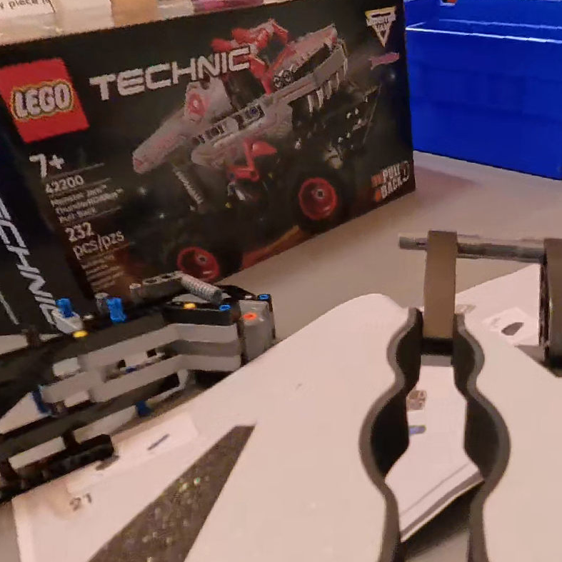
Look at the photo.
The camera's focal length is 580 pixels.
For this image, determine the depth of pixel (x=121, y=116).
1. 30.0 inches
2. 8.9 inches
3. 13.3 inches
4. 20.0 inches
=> 3. 13.3 inches
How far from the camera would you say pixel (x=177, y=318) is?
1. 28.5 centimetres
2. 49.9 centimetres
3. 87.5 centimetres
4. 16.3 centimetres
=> 1. 28.5 centimetres
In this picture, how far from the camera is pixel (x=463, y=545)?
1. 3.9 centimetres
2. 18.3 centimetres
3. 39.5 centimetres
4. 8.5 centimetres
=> 2. 18.3 centimetres
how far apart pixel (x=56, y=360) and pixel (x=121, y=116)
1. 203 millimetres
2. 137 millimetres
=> 2. 137 millimetres
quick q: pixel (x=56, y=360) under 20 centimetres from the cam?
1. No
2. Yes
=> 1. No
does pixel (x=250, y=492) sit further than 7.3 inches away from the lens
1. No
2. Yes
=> 1. No
